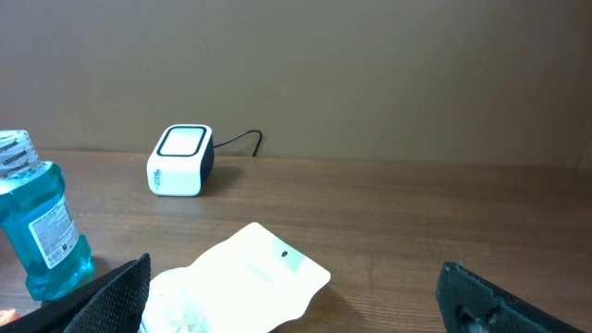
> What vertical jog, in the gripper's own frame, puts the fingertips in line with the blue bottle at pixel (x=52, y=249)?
Down 5.0 inches.
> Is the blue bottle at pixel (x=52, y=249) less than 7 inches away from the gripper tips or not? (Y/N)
N.
